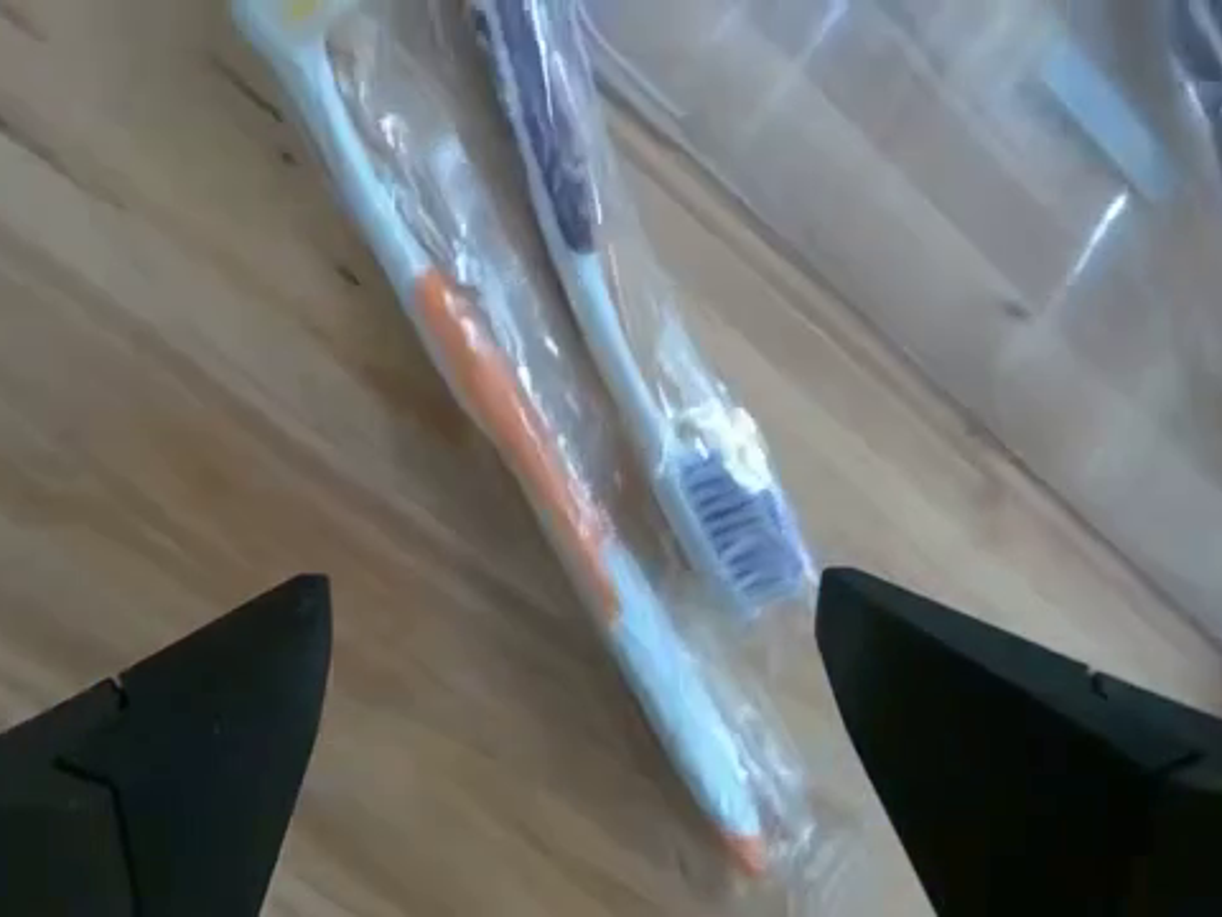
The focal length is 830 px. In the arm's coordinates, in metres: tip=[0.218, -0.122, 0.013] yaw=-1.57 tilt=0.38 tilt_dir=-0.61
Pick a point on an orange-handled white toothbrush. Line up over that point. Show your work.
Orange-handled white toothbrush: at (551, 472)
Going straight down, the gripper lands at: (539, 561)
Offset right in the image ~ 0.001 m
Offset up in the image ~ 0.015 m
Image right, in the arm's axes = (cos(yaw), sin(yaw)) = (cos(-1.57), sin(-1.57)) = (0.001, -1.000)
Image up, in the arm's axes = (-sin(yaw), cos(yaw)) = (1.000, 0.001)
Move = offset right * image right + offset up * image up = 0.001 * (0.001, -1.000) + 0.015 * (1.000, 0.001) = (0.015, -0.001) m
New position = tip + move = (0.218, -0.122) + (0.015, -0.001) = (0.233, -0.123) m
Distance to move = sqrt(0.015**2 + (-0.001)**2) = 0.015 m
Lined up before moving (within 0.02 m)? 0.015 < 0.02, so yes
